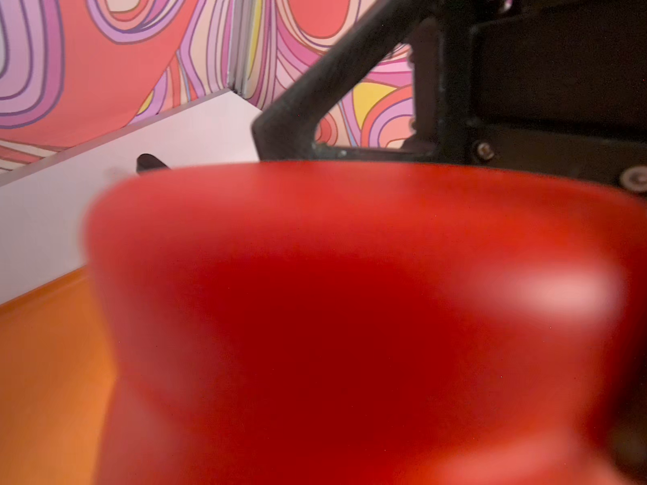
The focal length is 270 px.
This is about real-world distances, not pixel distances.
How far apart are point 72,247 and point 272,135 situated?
0.41m

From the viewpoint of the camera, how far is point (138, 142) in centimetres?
48.2

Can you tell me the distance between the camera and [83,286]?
0.32 meters

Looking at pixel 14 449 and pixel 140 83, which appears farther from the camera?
pixel 140 83

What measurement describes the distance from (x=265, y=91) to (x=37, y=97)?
461mm

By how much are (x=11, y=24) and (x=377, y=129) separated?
23.42 inches

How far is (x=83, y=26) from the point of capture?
0.38m

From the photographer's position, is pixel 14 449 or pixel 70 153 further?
pixel 70 153

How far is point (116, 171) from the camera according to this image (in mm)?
433

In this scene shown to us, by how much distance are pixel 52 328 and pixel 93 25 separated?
0.40 meters

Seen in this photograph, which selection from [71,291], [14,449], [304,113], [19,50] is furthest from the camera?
[19,50]

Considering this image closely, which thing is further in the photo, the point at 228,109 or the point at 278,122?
the point at 228,109

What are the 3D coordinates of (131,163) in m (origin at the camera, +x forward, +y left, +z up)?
(0.451, 0.320, 0.124)

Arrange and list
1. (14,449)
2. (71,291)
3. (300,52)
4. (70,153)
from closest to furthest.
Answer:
(14,449)
(71,291)
(70,153)
(300,52)

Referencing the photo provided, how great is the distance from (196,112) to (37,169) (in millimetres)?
289

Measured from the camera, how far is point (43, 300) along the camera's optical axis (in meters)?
0.30

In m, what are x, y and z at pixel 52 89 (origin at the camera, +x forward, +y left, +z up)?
(0.391, 0.394, 0.208)

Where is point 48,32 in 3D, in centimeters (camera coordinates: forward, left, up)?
(35.5, 36.5, 26.1)

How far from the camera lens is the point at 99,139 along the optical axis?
468 mm

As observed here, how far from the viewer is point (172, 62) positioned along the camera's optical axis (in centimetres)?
53.9

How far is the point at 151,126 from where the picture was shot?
514mm

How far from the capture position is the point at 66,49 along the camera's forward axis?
38.1 cm
